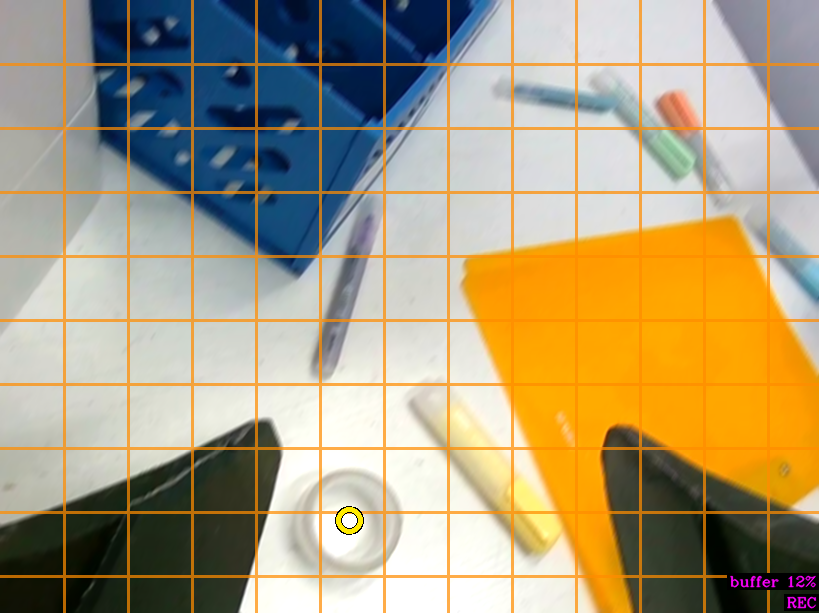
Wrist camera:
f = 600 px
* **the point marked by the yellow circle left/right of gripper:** left
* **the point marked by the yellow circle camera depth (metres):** 0.307
